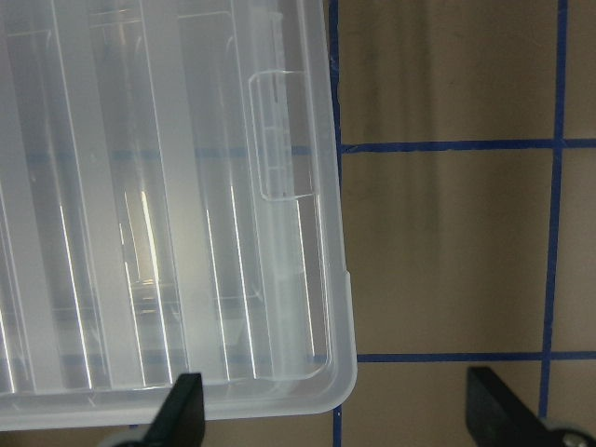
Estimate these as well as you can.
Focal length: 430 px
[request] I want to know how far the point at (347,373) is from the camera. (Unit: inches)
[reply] 12.2 in.
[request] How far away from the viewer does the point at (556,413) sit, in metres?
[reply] 0.503 m.
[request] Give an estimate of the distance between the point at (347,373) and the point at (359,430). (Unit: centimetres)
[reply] 24.8 cm.
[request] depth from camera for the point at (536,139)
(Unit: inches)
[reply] 18.3 in.
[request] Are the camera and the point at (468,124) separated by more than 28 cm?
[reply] Yes.
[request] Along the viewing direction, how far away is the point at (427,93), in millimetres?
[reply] 461 mm.
